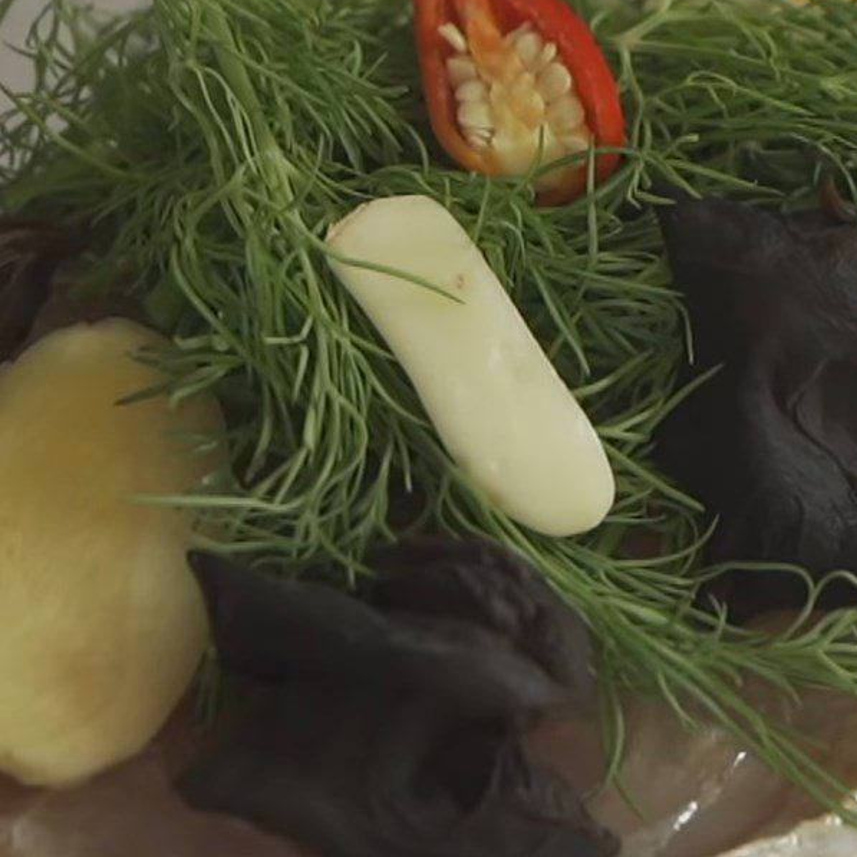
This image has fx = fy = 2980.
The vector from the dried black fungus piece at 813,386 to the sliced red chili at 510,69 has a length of 0.044 metres.
